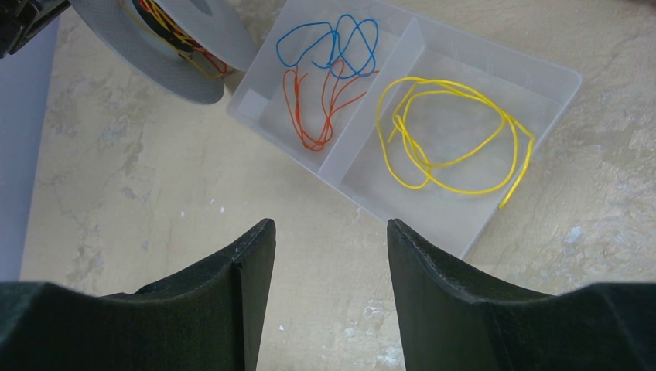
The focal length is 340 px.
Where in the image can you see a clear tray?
(433,216)

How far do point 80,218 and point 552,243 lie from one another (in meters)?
0.67

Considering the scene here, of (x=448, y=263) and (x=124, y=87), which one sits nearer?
(x=448, y=263)

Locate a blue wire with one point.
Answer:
(340,58)

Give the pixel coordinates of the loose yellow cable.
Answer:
(408, 143)

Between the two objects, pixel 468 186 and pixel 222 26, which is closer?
pixel 468 186

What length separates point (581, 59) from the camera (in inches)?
11.24

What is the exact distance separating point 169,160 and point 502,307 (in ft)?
1.69

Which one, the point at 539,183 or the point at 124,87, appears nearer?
the point at 539,183

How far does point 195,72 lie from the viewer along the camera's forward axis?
0.39 meters

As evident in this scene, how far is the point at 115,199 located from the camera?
0.53 metres

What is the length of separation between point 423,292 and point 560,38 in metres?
0.32

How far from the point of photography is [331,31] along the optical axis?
0.39m

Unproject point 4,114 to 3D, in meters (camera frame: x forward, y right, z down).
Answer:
(0.638, -0.634, -0.148)

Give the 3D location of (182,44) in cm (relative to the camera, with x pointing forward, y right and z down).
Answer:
(35.5, -16.2, -15.7)

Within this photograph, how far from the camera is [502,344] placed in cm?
5.4

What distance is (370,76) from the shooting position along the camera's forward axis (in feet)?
1.19

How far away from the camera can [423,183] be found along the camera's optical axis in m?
0.33

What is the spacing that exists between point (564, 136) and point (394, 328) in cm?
23.0

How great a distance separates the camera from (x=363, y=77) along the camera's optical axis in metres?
0.37

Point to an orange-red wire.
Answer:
[298, 114]
